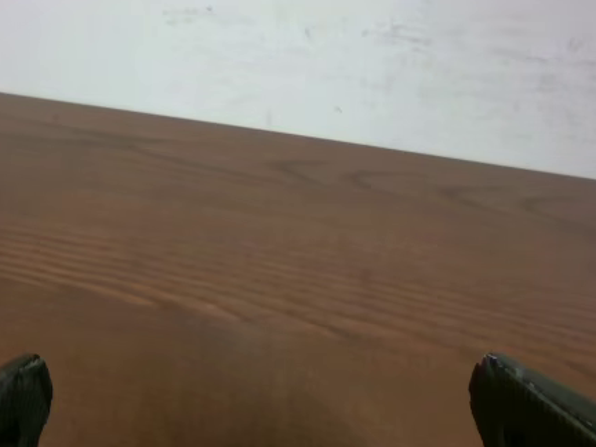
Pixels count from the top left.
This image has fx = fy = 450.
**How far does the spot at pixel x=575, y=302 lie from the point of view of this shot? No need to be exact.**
401 mm

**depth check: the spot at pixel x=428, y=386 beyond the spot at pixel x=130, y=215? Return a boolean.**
false

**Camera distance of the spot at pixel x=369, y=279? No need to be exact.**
388 mm

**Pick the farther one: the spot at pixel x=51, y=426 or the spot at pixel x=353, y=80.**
the spot at pixel x=353, y=80

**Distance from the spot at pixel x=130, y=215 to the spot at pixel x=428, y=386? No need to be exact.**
290 mm

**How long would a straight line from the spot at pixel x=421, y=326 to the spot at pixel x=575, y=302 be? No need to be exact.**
153 mm

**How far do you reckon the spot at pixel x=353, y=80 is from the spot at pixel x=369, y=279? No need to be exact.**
292 mm

